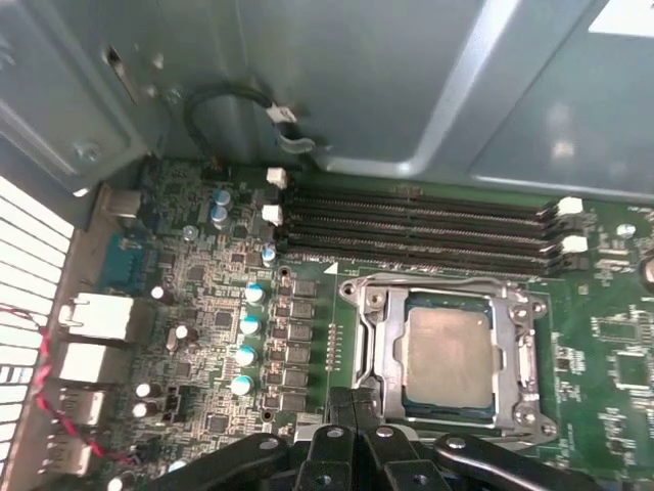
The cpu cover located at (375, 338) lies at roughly 0.188 m from the camera.
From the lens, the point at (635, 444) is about 0.183 m away.
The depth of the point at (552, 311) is 0.200 m.
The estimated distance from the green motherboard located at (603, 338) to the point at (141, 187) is 0.242 m.
